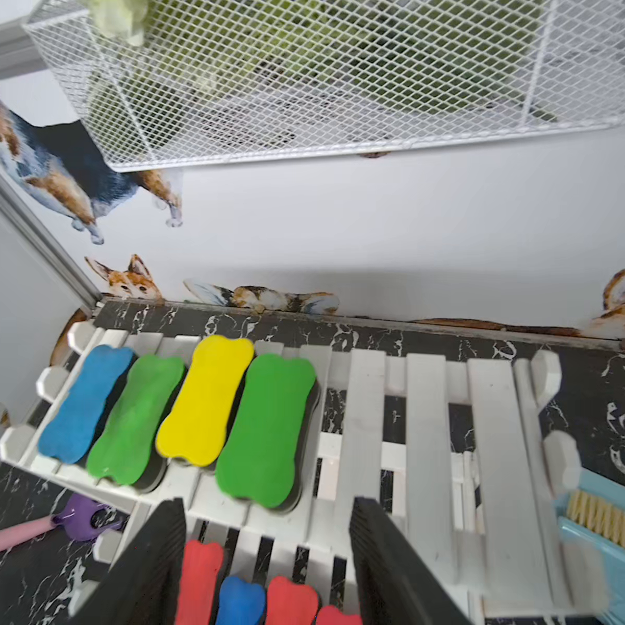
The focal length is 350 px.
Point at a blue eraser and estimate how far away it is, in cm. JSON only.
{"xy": [87, 403], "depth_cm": 21.3}
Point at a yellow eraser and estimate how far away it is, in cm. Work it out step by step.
Position in the image: (203, 401)
Endpoints: (183, 459), (225, 337)
Span in pixels = sqrt((225 - 183)**2 + (459 - 337)**2) = 129 px
True span ~ 6.9 cm
Distance from the camera = focal length * true span / span in pixels = 350 * 6.9 / 129 = 18.7 cm
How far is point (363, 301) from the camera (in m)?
0.56
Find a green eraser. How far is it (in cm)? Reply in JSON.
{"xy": [135, 419], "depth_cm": 19.7}
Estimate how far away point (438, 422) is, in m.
0.17
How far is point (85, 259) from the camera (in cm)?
72.6
